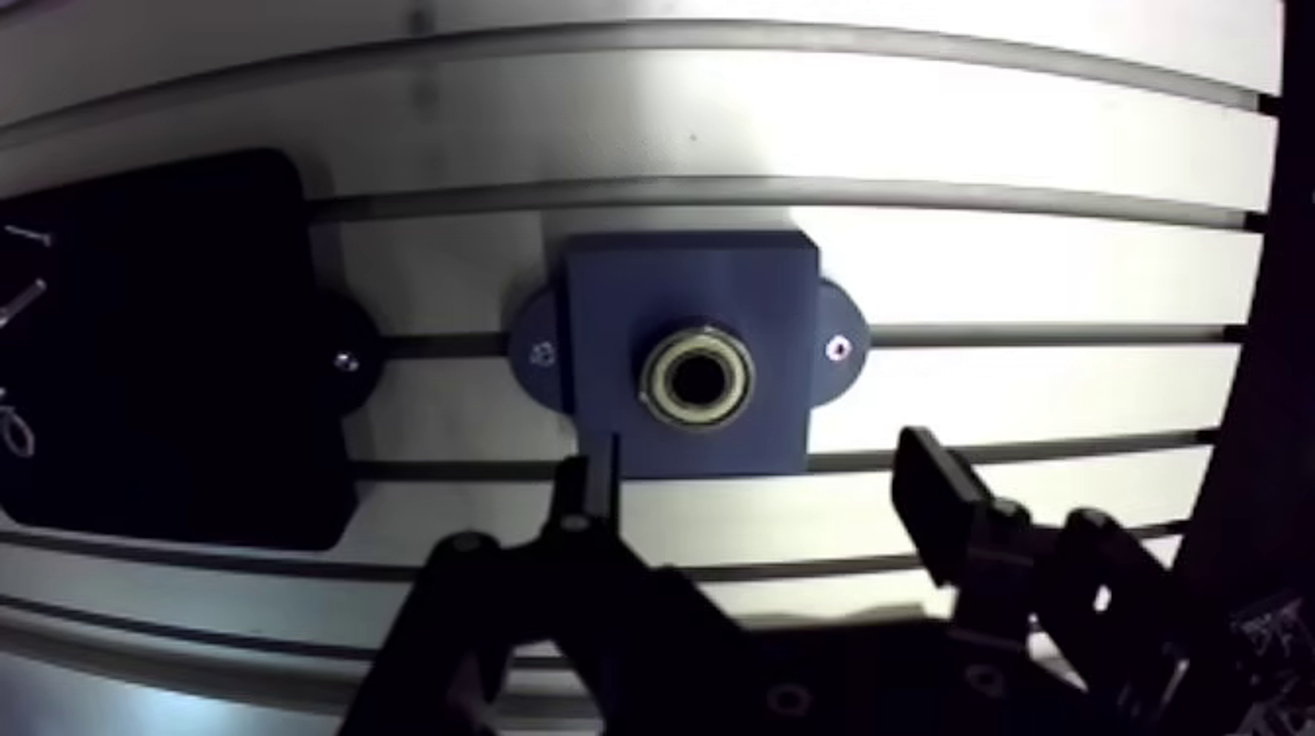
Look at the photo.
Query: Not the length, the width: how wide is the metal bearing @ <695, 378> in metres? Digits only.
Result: 0.034
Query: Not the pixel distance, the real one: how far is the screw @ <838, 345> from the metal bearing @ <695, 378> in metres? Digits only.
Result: 0.053
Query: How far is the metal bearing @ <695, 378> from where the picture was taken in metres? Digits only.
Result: 0.227
